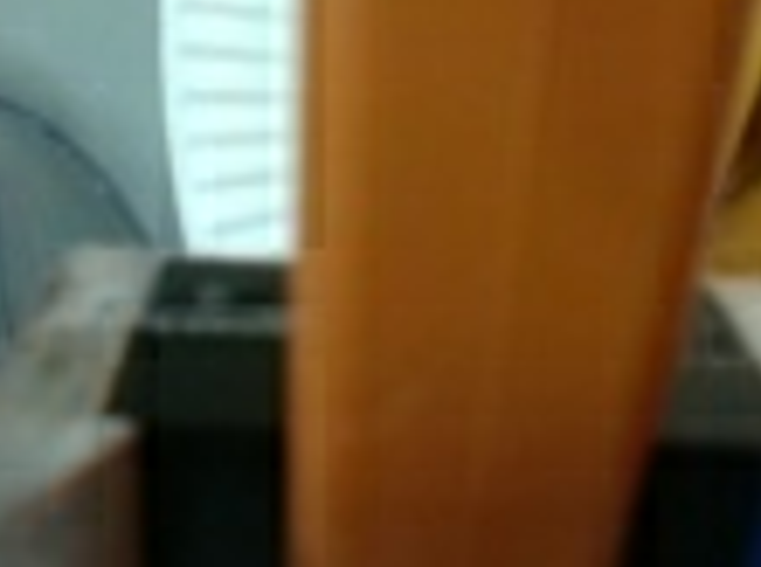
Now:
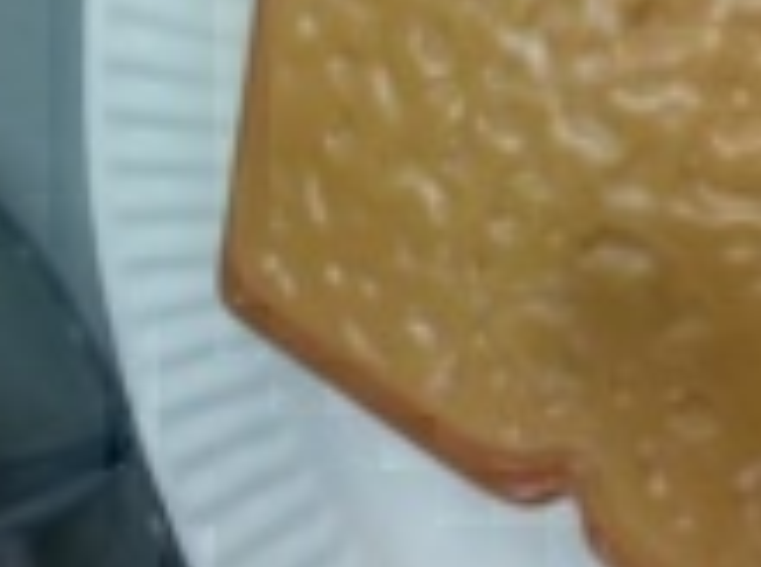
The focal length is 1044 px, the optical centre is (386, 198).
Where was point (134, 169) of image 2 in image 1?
[206, 97]
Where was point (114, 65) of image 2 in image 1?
[187, 3]
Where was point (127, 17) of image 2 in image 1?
out of view
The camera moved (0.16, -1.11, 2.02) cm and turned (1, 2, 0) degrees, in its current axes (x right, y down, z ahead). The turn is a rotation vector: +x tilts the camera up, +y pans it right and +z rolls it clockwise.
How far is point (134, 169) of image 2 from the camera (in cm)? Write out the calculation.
In image 1: (206, 97)
Lens distortion: small
With the camera's turn undone = (206, 97) rotated by (-1, -2, 0) degrees = (169, 115)
Shift in y = 115 − 169 = -54 px
Pixels from centre = 115 − 198 = -83 px
Depth = (focal length × move down − pixels from centre × move ahead) / shift = (1044 × (-1.11) − (-83) × 2.02) / (-54) = (-1158.84 − (-167.66)) / (-54) = -991.18 / (-54) = 18.4 cm
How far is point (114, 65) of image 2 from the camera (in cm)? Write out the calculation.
In image 1: (187, 3)
Lens distortion: small
With the camera's turn undone = (187, 3) rotated by (-1, -2, 0) degrees = (150, 20)
Shift in y = 20 − 65 = -45 px
Pixels from centre = 20 − 198 = -178 px
Depth = (focal length × move down − pixels from centre × move ahead) / shift = (1044 × (-1.11) − (-178) × 2.02) / (-45) = (-1158.84 − (-359.56)) / (-45) = -799.28 / (-45) = 17.8 cm
